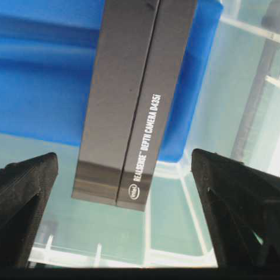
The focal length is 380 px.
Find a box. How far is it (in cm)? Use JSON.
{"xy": [130, 99], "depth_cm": 23.5}
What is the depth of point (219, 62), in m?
0.30
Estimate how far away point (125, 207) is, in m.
0.26
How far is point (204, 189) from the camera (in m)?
0.14
